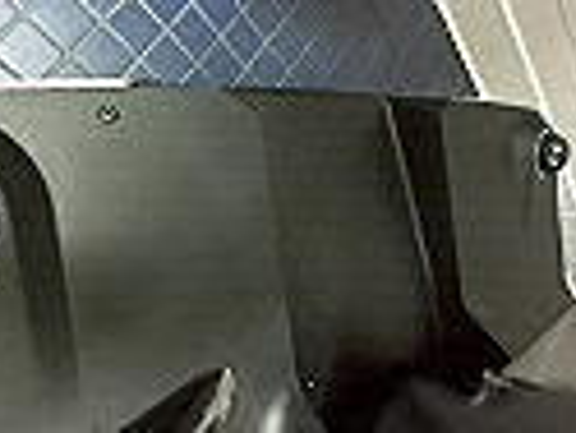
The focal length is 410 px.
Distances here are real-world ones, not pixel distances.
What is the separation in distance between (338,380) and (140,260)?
186 mm

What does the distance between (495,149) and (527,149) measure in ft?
0.187

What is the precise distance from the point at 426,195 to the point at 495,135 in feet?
0.362

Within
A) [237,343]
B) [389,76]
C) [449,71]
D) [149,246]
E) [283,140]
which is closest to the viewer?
[149,246]

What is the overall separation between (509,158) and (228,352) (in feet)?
1.193

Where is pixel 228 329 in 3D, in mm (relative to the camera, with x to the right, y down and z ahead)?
(-35, 65, 235)

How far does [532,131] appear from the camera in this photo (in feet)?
1.508

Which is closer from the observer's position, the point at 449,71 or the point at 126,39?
the point at 126,39

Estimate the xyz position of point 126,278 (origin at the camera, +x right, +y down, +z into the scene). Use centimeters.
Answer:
(-8.1, 3.1, 20.4)

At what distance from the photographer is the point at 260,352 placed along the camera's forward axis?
24.7 cm

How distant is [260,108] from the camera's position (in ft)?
1.042

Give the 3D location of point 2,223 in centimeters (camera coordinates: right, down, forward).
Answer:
(-11.8, 0.3, 16.6)

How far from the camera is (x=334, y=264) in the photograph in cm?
33.0

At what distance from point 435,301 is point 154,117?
0.993 feet

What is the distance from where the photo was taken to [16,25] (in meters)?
0.403

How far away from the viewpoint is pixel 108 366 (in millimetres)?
195

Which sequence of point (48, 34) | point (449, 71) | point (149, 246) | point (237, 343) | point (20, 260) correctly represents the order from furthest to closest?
point (449, 71) → point (48, 34) → point (237, 343) → point (149, 246) → point (20, 260)

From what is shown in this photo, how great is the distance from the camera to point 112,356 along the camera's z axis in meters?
0.197

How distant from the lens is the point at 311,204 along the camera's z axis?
32.8 centimetres

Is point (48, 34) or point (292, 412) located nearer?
point (292, 412)

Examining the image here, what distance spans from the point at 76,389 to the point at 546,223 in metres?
0.500

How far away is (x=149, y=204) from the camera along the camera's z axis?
0.701ft

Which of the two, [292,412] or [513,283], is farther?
[513,283]
